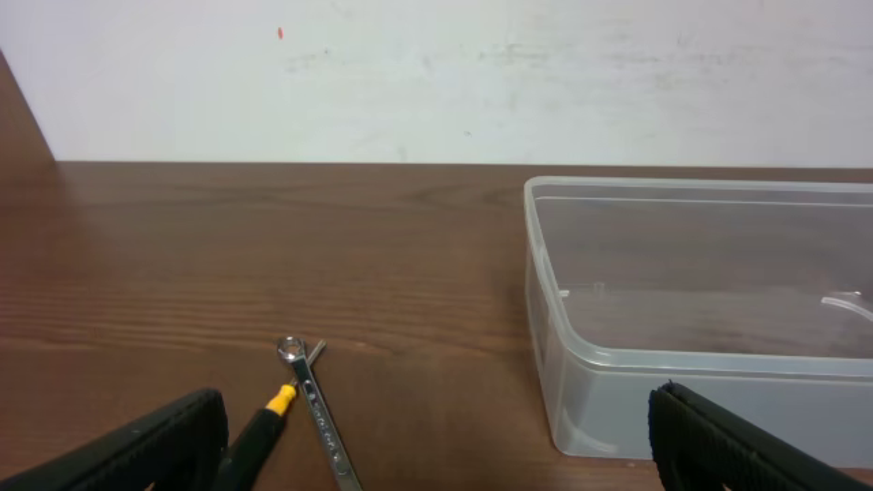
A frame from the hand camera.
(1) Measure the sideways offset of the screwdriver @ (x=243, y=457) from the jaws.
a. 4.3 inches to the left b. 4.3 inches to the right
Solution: a. 4.3 inches to the left
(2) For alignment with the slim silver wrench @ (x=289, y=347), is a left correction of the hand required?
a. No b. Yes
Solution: b. Yes
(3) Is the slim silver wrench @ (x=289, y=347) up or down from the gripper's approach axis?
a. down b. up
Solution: a. down
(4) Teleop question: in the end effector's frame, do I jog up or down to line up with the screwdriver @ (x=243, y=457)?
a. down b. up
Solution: a. down
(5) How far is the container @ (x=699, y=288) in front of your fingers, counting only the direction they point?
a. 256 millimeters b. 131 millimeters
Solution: a. 256 millimeters
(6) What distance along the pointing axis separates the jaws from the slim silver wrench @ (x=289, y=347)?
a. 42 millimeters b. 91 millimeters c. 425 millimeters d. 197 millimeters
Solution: d. 197 millimeters
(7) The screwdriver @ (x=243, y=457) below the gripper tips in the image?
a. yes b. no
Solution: a. yes
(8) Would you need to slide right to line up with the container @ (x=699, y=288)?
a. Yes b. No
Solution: a. Yes
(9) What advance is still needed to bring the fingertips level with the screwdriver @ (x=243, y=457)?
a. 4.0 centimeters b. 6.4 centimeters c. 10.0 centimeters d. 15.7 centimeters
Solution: c. 10.0 centimeters
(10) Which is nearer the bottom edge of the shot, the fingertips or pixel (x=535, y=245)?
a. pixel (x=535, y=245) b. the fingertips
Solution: b. the fingertips
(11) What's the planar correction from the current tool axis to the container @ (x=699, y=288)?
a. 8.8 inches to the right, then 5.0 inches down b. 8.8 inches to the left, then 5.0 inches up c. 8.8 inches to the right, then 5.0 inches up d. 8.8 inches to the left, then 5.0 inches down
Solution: a. 8.8 inches to the right, then 5.0 inches down
